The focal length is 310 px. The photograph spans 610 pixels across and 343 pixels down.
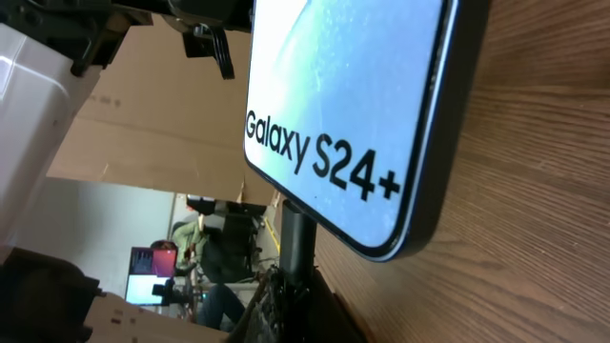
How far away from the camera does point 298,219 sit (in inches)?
3.26

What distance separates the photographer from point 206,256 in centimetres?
331.9

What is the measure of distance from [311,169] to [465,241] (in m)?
0.314

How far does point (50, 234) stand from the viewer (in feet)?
10.950

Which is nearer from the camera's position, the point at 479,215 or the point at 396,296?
the point at 479,215

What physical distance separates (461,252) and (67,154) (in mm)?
788

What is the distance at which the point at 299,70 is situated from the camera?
0.073 meters

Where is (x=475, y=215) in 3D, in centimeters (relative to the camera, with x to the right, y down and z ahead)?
(17.8, 4.7, 31.8)

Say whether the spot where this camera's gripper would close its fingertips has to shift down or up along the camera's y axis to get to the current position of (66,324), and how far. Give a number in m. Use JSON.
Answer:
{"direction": "down", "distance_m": 0.086}

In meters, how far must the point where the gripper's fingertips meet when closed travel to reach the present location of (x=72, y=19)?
0.196

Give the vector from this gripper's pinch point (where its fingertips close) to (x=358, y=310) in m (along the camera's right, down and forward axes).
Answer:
(0.086, 0.180, 0.377)

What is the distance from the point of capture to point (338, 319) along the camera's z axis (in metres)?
0.062

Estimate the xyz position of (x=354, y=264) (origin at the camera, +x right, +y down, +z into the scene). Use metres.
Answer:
(0.084, 0.153, 0.502)

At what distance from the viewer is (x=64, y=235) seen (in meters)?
3.379

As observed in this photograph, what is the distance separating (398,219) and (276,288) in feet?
0.134

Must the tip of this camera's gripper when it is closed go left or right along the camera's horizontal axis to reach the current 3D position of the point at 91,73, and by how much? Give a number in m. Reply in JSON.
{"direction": "left", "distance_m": 0.138}

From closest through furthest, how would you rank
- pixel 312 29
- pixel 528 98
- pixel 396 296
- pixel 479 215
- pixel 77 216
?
pixel 312 29 < pixel 528 98 < pixel 479 215 < pixel 396 296 < pixel 77 216

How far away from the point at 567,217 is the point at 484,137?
0.354 ft

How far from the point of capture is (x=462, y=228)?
0.328 metres

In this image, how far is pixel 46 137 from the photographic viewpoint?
0.197m

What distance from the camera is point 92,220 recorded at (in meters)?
3.449

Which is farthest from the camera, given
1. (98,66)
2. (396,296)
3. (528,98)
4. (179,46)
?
(179,46)

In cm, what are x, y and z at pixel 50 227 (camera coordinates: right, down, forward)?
(-273.3, 62.1, 332.7)

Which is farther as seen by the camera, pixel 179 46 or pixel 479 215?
pixel 179 46

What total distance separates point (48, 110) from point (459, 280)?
0.379 m

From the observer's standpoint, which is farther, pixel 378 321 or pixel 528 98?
pixel 378 321

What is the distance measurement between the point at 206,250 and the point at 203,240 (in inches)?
4.79
